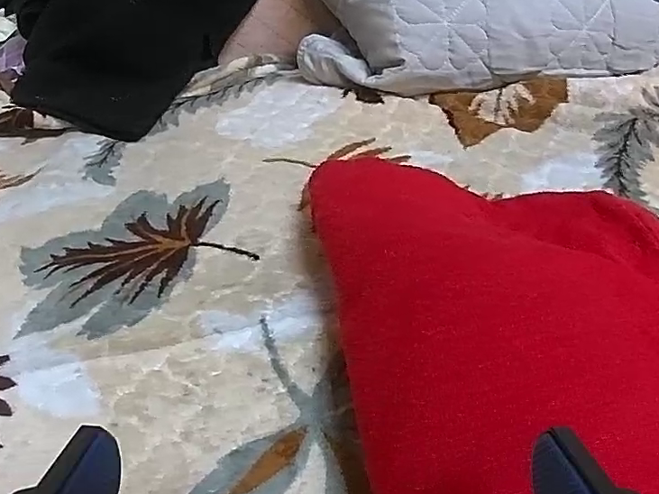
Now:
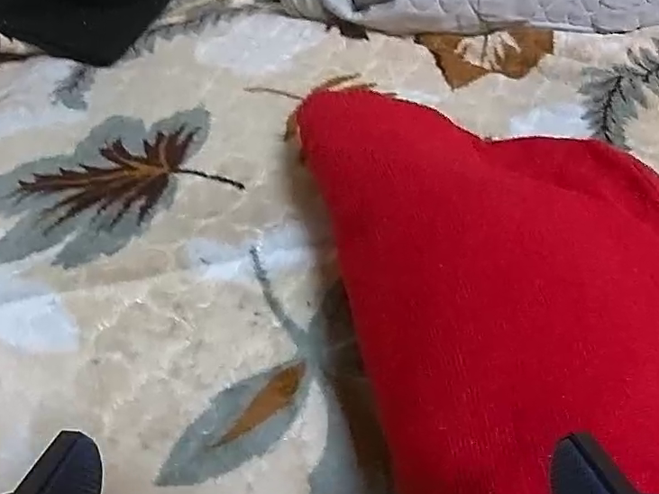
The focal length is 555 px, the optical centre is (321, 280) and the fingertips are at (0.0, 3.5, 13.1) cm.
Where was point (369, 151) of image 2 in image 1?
[374, 217]
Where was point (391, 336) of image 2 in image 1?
[383, 393]
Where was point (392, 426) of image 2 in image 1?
[379, 479]
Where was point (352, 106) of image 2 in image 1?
[361, 173]
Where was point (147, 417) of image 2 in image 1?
[159, 476]
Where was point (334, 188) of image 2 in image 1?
[340, 255]
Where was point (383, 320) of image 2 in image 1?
[376, 378]
